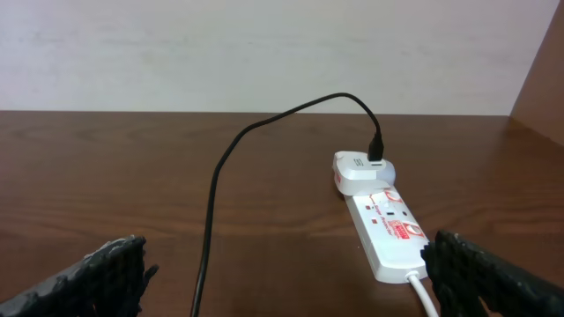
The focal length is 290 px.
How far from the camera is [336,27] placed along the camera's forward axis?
0.548 m

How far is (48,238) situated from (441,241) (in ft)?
1.260

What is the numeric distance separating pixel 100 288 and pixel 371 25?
599 millimetres

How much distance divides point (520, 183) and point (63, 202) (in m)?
0.644

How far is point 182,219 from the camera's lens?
34.1cm

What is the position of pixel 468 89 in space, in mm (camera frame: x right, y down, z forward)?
(416, -149, 623)

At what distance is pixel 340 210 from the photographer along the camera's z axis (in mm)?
362

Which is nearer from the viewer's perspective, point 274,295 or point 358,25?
point 274,295

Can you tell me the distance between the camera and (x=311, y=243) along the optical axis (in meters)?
0.314

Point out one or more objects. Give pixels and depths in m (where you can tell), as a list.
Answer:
- socket [387,226]: 0.305 m
- cable [211,202]

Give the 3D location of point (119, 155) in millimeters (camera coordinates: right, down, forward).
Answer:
(-260, -2, 462)

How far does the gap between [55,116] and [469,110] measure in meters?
0.900

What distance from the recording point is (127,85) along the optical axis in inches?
22.96

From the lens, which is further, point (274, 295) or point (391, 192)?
point (391, 192)

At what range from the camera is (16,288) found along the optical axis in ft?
0.859

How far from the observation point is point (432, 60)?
58.6 centimetres

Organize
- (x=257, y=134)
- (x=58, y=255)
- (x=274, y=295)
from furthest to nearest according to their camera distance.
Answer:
(x=257, y=134)
(x=58, y=255)
(x=274, y=295)

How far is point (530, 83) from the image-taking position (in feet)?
1.977
